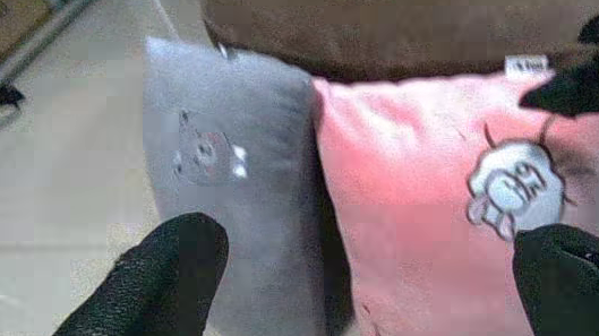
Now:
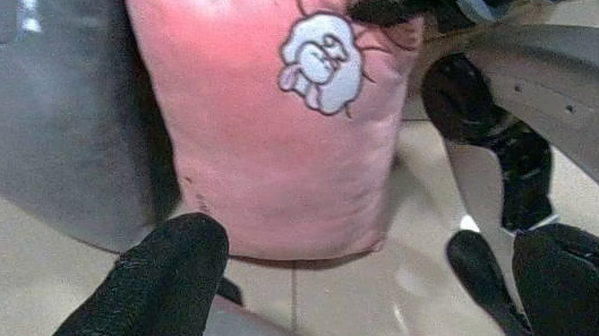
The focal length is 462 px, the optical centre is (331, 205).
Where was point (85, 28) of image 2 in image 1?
[281, 171]
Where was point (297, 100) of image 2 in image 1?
[487, 230]
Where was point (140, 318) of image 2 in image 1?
on the gripper
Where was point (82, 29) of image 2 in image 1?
[278, 172]
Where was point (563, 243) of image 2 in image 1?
on the gripper
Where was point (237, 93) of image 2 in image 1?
[420, 224]
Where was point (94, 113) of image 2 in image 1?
[282, 244]
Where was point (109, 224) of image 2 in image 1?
out of view
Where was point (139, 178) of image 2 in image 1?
[316, 303]
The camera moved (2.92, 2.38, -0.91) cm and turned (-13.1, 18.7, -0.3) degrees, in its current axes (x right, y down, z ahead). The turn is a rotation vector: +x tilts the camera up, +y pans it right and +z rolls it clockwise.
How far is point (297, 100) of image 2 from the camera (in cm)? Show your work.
Same point in image 1: (487, 230)
Lens distortion: small
Without the rotation = (487, 230) rotated by (13.1, -18.7, 0.3) degrees = (331, 124)
Parallax in x = 331 - 297 = 34 px
Pixels from centre = 331 - 331 = 0 px
Depth = (focal length * move right - pixels from centre * move ahead) / parallax = (462 * 2.92 - 0 * (-0.91)) / 34 = (1349.04 - 0) / 34 = 1349.04 / 34 = 39.7 cm
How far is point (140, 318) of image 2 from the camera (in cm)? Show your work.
Same point in image 1: it moves with the camera, so can't triangulate
Depth by eye ≈ 6.4 cm
